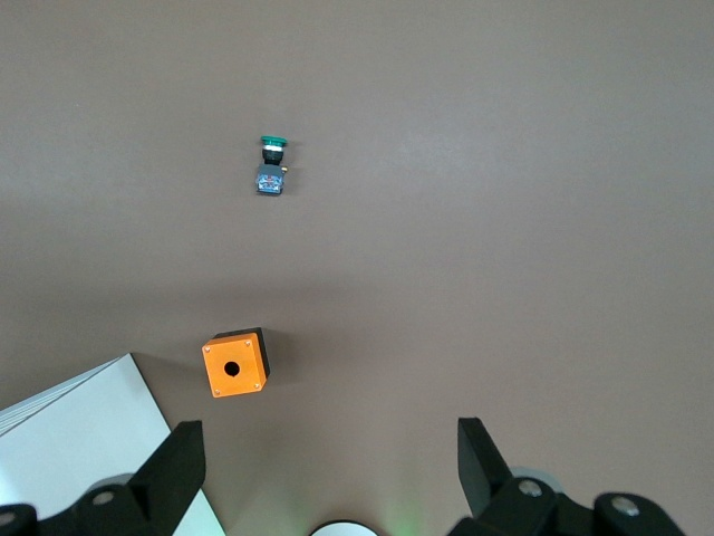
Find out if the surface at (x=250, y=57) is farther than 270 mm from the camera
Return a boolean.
True

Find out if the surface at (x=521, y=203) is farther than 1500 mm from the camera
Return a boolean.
False

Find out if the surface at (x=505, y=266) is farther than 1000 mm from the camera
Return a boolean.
False

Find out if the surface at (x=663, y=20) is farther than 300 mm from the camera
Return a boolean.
True

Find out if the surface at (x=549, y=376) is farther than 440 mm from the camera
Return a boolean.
True

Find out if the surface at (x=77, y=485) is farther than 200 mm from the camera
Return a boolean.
True

